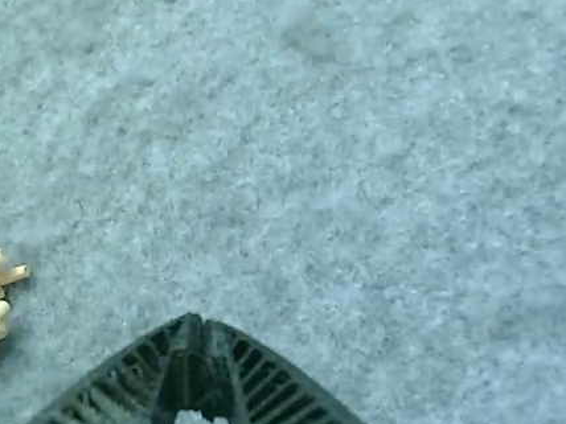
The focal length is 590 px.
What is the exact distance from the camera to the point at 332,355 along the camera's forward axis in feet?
0.513

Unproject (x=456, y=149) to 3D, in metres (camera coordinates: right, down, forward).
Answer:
(0.048, -0.017, 0.171)

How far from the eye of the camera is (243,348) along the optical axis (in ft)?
0.383

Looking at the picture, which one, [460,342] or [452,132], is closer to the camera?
[460,342]

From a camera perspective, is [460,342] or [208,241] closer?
[460,342]

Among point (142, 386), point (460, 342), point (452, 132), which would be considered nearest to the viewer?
point (142, 386)

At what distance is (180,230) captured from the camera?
17.7 centimetres

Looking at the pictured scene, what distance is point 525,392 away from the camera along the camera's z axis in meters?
0.146

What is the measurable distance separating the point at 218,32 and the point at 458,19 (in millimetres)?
76

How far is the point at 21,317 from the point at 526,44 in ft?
0.556

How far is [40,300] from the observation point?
177 mm

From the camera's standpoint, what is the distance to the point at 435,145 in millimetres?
172

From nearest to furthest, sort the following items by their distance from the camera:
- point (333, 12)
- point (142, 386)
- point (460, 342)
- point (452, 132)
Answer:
1. point (142, 386)
2. point (460, 342)
3. point (452, 132)
4. point (333, 12)

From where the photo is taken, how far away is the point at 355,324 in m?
0.158

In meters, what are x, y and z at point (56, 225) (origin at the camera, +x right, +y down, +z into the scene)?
(-0.072, 0.004, 0.185)

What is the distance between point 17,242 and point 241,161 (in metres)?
0.076

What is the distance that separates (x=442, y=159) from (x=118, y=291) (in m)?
0.101

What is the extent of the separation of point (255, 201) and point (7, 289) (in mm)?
82

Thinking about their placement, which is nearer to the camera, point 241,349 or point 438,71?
point 241,349

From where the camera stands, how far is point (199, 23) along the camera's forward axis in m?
0.203

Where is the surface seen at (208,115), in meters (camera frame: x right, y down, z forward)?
(-0.024, -0.031, 0.189)

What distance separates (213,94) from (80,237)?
62 millimetres

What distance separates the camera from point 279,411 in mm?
97
